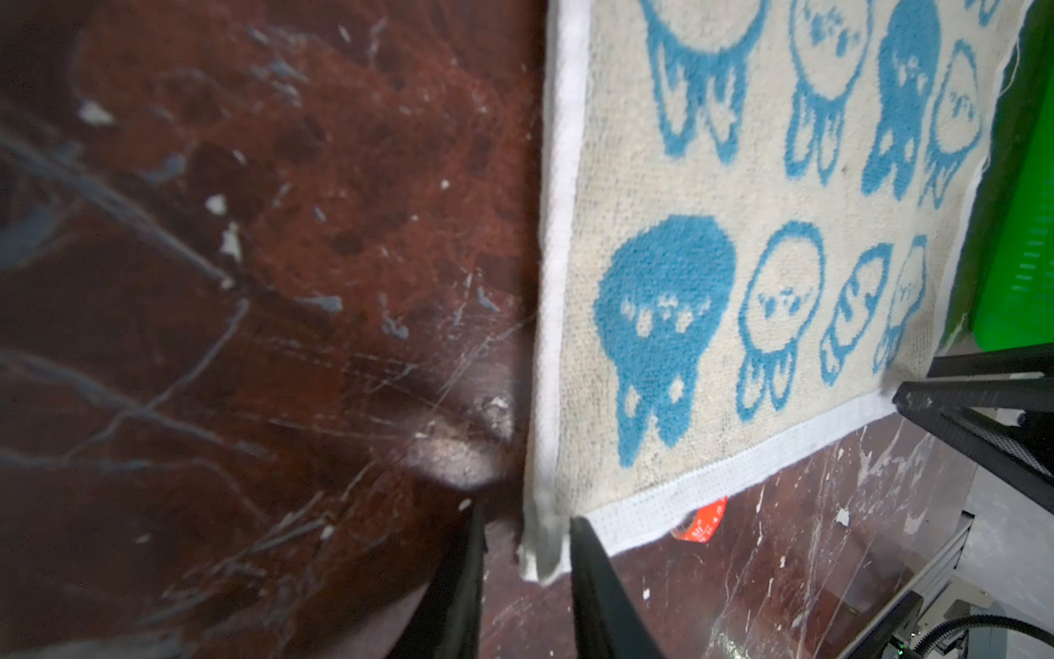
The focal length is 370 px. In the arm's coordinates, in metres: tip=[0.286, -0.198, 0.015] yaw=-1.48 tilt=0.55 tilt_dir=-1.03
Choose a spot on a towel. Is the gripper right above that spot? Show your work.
Towel: pixel (766, 149)
Where the gripper would land: (506, 520)
Offset right in the image ≈ 0.084 m
Offset up in the image ≈ 0.095 m
Image right, in the arm's axes = (cos(yaw), sin(yaw)) = (cos(-1.48), sin(-1.48)) = (0.091, -0.996)
Image up, in the arm's axes = (-sin(yaw), cos(yaw)) = (0.996, 0.091)
Move = offset right * image right + offset up * image up = 0.084 * (0.091, -0.996) + 0.095 * (0.996, 0.091) = (0.102, -0.075) m
Target = tip + move = (0.286, -0.198) + (0.102, -0.075) = (0.388, -0.273) m
Length of the move = sqrt(0.102^2 + (-0.075)^2) = 0.127 m
Lined up (within 0.02 m)? 0.127 >= 0.02, so no
